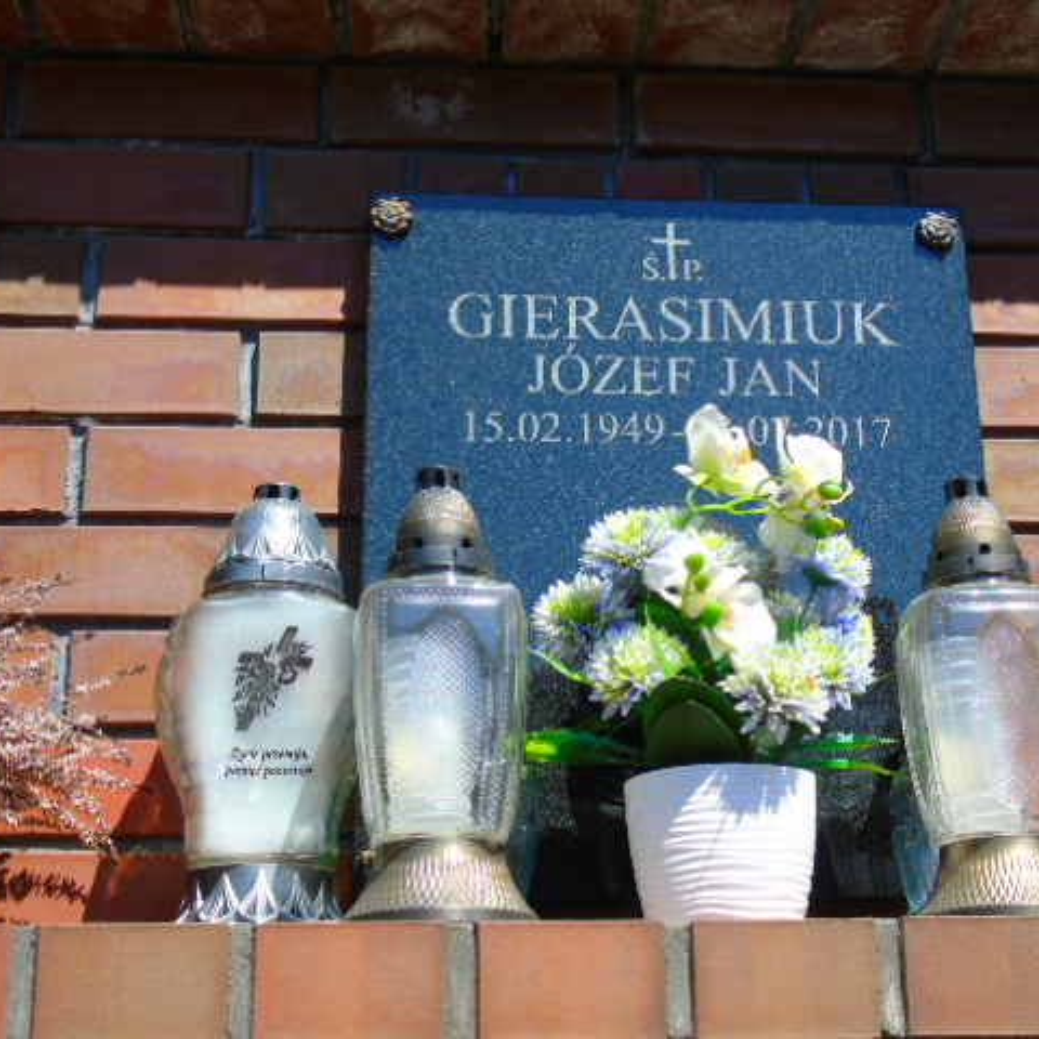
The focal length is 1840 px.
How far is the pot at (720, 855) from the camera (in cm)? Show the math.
Opposite edges: (626, 832), (816, 832)
Actual size ≈ 12.5 cm
Size in pixels = 816 - 626 = 190 px
Depth = focal length * actual size / size in pixels = 1840 * 12.5 / 190 = 121.1 cm
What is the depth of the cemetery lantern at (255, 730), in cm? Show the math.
Opposite edges: (261, 484), (269, 924)
Actual size ≈ 28.9 cm
Size in pixels = sqrt((269 - 261)^2 + (924 - 484)^2) = 440 px
Depth = focal length * actual size / size in pixels = 1840 * 28.9 / 440 = 120.9 cm
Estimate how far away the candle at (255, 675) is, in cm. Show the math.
Opposite edges: (261, 484), (269, 924)
Actual size ≈ 28.9 cm
Size in pixels = sqrt((269 - 261)^2 + (924 - 484)^2) = 440 px
Depth = focal length * actual size / size in pixels = 1840 * 28.9 / 440 = 120.9 cm
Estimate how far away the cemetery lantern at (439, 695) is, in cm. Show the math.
Opposite edges: (442, 466), (439, 921)
Actual size ≈ 30.3 cm
Size in pixels = sqrt((442 - 439)^2 + (921 - 466)^2) = 455 px
Depth = focal length * actual size / size in pixels = 1840 * 30.3 / 455 = 122.5 cm
